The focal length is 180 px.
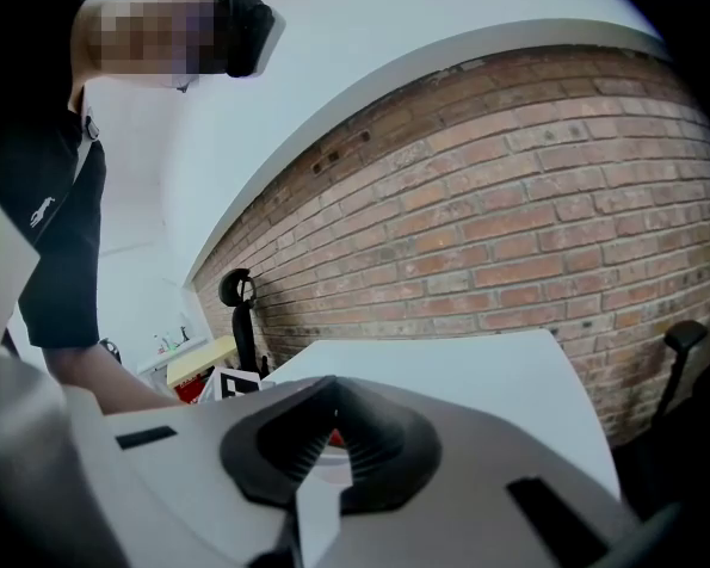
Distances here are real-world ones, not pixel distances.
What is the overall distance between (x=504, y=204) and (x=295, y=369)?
74.3 centimetres

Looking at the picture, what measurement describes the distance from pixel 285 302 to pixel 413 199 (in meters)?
0.66

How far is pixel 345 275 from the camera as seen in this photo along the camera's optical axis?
58.6 cm

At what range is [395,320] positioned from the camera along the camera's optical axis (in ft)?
1.76

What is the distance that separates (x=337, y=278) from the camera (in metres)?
0.61

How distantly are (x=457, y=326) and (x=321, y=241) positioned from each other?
49.1 centimetres

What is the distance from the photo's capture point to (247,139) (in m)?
0.47

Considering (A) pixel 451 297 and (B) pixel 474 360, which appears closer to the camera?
(B) pixel 474 360

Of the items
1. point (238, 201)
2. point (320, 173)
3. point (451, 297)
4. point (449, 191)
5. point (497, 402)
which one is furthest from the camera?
point (238, 201)

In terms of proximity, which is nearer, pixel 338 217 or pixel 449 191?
pixel 449 191

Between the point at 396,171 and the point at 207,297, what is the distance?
6.331 feet

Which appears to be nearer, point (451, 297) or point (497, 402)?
point (497, 402)

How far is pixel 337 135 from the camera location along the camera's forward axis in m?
0.47

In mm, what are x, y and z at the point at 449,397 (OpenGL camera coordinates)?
(176, -208, -279)

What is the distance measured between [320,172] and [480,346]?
2.227ft

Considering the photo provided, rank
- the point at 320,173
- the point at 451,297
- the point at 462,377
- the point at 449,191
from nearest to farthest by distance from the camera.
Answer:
the point at 462,377 → the point at 449,191 → the point at 451,297 → the point at 320,173

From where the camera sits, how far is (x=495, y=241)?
1.160 feet

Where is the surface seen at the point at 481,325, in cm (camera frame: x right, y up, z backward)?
(32.8, -10.4, -41.0)

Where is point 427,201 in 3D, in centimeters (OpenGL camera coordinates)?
(17.9, 20.4, -40.9)

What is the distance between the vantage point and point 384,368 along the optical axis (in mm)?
438

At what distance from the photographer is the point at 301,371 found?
528 millimetres

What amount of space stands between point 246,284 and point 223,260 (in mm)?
412

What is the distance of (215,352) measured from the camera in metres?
1.00
